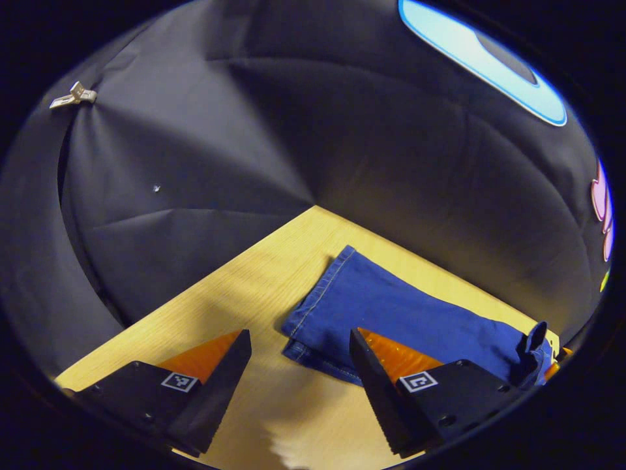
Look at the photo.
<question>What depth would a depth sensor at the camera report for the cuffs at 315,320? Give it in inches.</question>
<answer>7.3</answer>
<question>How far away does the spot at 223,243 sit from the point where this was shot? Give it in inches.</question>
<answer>15.2</answer>
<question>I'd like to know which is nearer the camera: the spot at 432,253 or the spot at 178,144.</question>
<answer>spot at 178,144</answer>
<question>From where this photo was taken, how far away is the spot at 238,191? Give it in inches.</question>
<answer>14.7</answer>
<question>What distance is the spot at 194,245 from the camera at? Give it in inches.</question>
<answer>14.2</answer>
